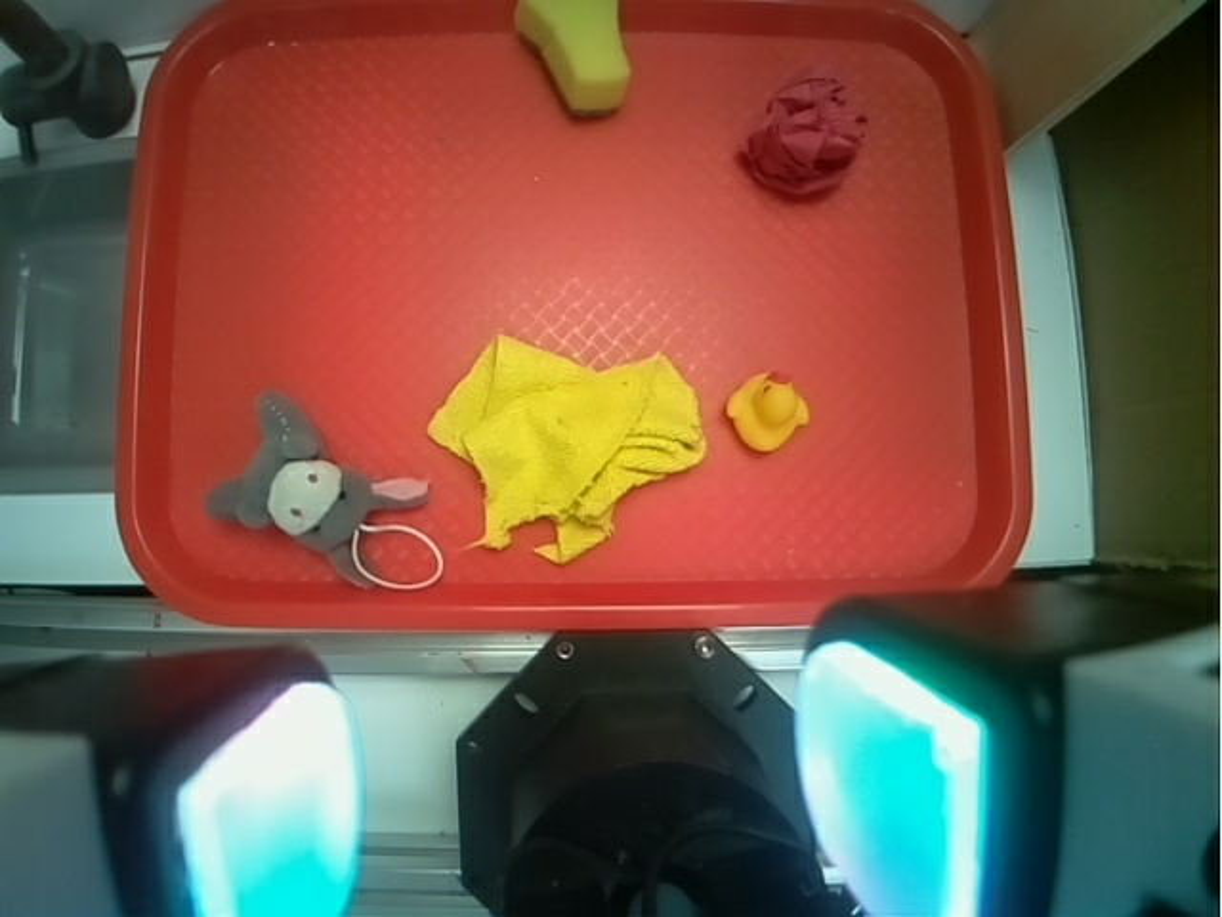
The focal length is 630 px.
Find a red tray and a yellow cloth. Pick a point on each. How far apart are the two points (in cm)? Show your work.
Red tray: pixel (172, 232), depth ~ 28.4 cm
Yellow cloth: pixel (568, 440), depth ~ 26.4 cm
Difference across the image ~ 21.2 cm
Depth difference = 28.4 - 26.4 = 2.0 cm
Total distance = sqrt(difference across the image**2 + depth difference**2) = sqrt(21.2**2 + 2.0**2) = 21.3 cm
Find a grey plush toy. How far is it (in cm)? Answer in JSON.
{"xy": [296, 491], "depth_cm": 23.9}
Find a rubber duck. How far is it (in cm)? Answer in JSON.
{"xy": [766, 409], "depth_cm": 26.5}
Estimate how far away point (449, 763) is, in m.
0.278
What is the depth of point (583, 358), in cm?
28.8
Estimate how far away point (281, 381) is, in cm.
28.4
